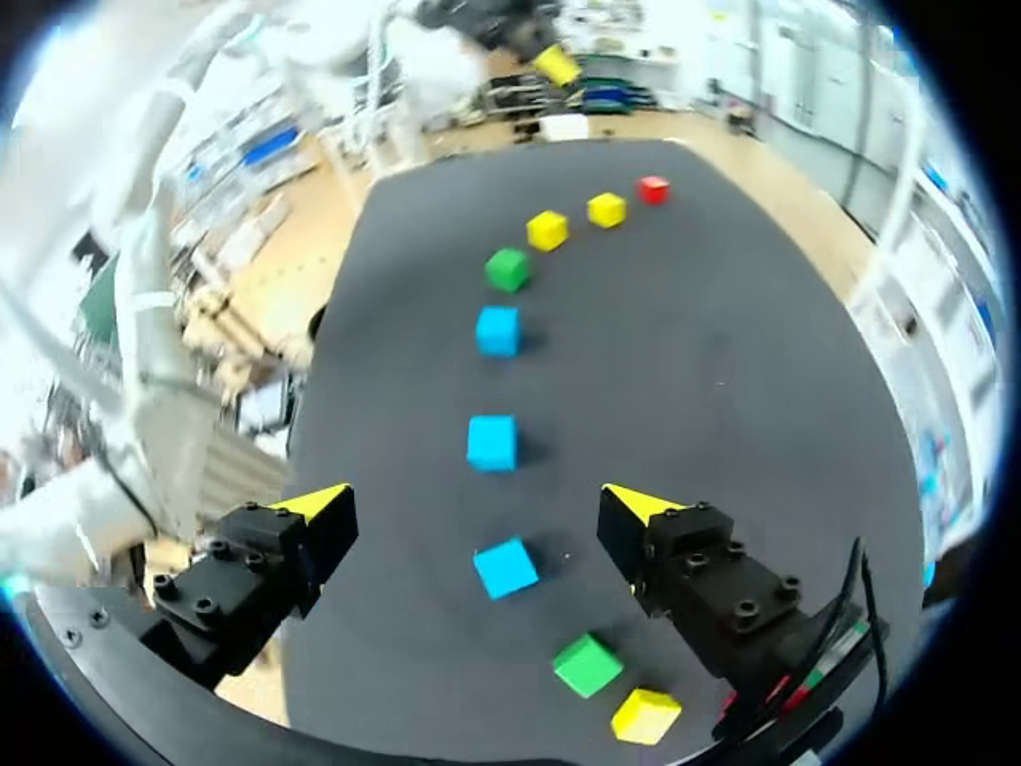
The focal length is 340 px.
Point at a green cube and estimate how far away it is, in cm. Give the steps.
Position in the image: (508, 267)
Edge pixels: (492, 285), (524, 254)
Size in the image = √((524 - 492)² + (285 - 254)²) = 45 px
Physical size ≈ 4.6 cm
Depth = focal length × physical size / size in the image = 340 × 4.6 / 45 = 34.8 cm
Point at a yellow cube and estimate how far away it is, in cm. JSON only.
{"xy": [547, 230], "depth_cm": 34.8}
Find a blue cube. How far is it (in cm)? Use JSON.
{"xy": [504, 567], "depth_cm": 17.5}
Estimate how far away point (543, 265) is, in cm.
35.4
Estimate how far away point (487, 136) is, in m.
2.69
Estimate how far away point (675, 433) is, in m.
0.23
